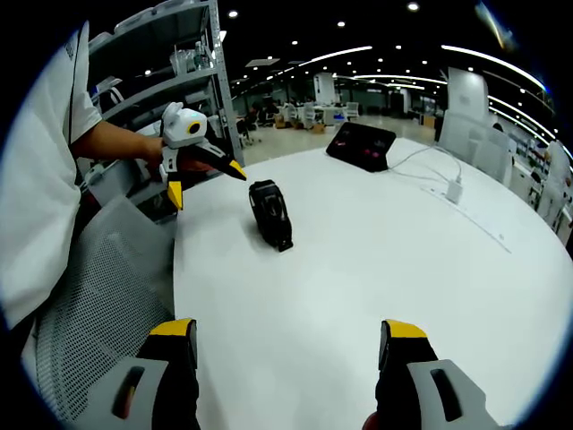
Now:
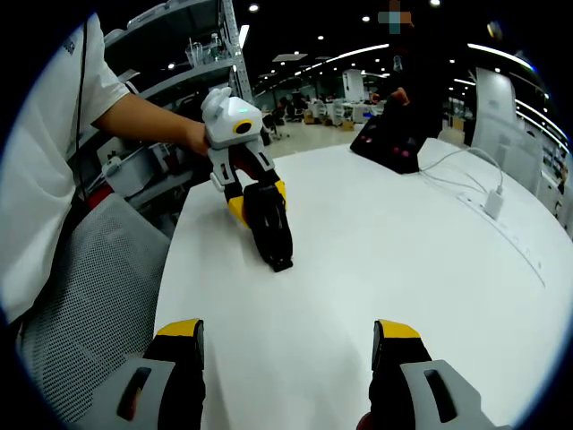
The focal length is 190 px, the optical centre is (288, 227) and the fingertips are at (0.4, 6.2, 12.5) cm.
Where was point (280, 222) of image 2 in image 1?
[282, 212]
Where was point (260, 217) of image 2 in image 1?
[267, 208]
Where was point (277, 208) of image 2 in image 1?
[279, 201]
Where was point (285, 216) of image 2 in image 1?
[285, 207]
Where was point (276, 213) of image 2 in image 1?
[279, 204]
